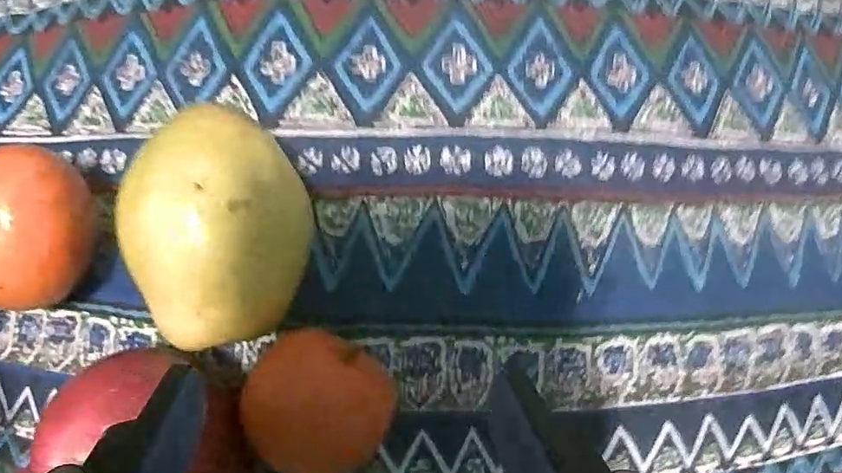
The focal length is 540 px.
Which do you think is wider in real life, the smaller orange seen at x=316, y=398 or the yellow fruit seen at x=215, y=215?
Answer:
the yellow fruit
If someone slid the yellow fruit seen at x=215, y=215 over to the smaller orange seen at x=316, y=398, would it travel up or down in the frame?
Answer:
down
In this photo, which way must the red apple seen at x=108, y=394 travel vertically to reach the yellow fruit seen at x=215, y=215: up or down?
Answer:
up
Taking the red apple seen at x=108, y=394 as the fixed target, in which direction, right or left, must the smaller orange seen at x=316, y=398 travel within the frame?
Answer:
left
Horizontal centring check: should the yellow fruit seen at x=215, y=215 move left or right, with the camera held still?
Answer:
right
